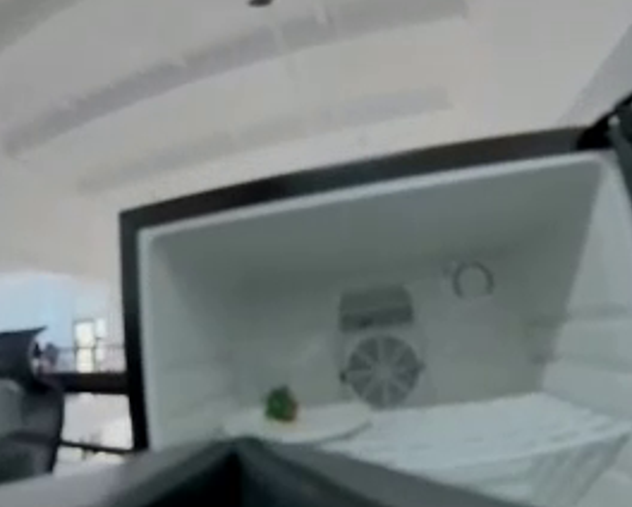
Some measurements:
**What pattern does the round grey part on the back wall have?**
It has spoke-like lines radiating from its centre, like a fan or vent cover.

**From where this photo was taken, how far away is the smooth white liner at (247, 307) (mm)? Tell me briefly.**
Around 443 millimeters.

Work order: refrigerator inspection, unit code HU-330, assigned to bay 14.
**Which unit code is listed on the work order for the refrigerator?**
HU-330

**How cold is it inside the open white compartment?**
Can't tell from the photo.

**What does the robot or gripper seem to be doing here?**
Possibly placing or fetching something in a fridge.

